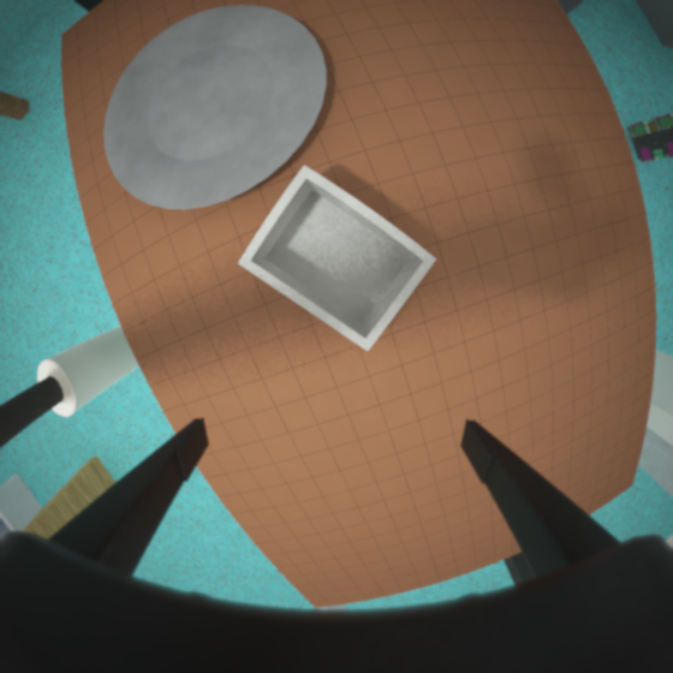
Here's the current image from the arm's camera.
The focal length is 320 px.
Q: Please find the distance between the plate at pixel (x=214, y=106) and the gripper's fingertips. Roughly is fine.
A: Something like 34 cm.
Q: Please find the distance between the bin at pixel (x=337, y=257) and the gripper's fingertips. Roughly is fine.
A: Something like 22 cm.
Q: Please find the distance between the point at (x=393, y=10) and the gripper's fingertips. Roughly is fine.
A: Something like 42 cm.
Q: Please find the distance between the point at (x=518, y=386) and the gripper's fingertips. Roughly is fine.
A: Something like 32 cm.
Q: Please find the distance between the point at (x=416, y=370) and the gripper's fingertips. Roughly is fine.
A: Something like 24 cm.
